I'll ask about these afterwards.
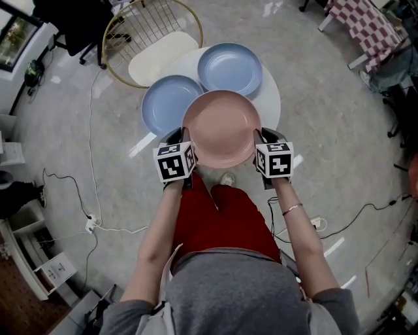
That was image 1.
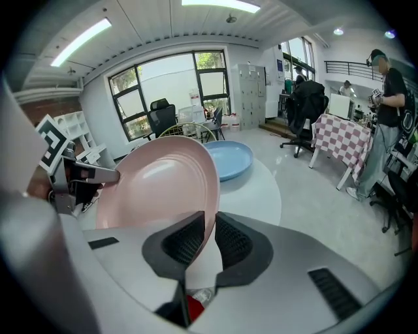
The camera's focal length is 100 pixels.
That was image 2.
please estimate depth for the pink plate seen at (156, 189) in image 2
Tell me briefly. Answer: 0.15 m, roughly.
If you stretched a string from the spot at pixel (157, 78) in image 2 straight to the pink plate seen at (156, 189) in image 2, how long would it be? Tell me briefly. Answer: Around 3.36 m.
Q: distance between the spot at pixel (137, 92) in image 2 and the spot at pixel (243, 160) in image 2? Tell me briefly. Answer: Around 3.45 m, point to point.
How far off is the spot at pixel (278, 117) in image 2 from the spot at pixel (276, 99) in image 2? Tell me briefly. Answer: Somewhere around 0.61 m.
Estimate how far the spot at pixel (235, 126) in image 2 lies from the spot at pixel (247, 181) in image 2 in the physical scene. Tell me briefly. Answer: They're about 2.62 m apart.
